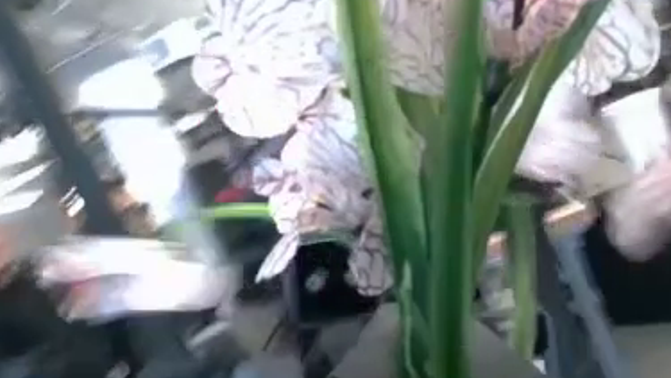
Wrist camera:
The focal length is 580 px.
| estimated depth of pixel (505,42) (cm) | 8.9 |
| estimated depth of pixel (376,20) (cm) | 7.9 |
| pixel (93,38) camera distance (cm) | 406.1 |
